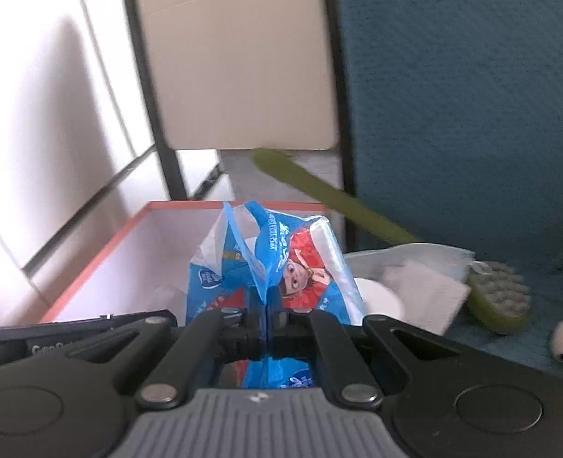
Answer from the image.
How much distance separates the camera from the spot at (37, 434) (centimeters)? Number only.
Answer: 3.8
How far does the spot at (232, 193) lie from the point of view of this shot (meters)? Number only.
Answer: 1.158
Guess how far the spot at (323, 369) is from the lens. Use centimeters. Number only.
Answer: 6.8
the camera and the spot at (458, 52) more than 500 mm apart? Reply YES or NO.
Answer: NO
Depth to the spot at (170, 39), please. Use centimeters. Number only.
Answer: 44.7
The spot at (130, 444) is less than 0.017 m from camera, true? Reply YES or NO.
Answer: NO
